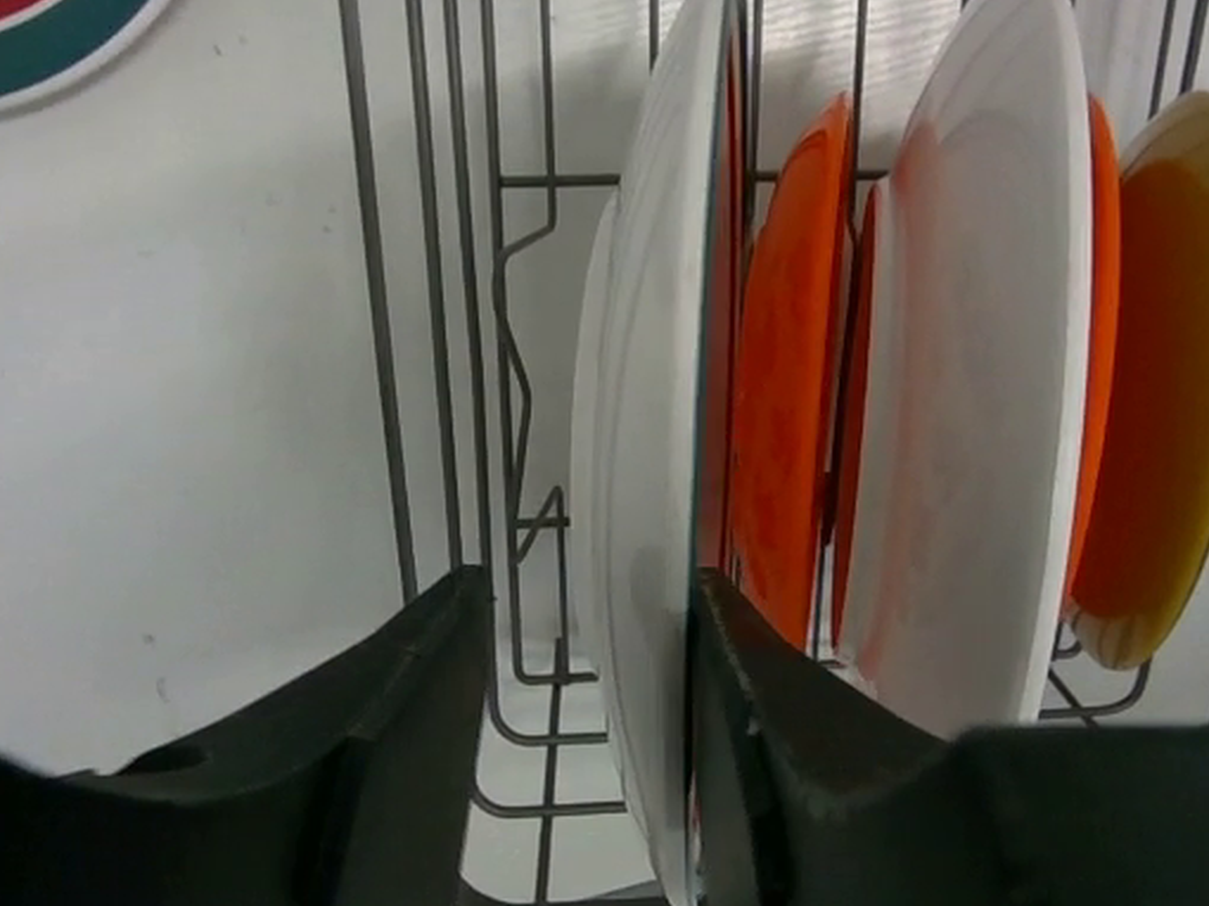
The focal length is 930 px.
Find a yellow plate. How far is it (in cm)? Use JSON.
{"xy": [1188, 300], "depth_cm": 17.8}
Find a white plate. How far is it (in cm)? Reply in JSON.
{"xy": [977, 485], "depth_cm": 14.9}
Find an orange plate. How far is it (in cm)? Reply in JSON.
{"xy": [788, 335], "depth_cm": 17.8}
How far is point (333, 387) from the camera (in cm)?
30.7
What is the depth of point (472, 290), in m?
0.298
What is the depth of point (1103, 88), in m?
0.289
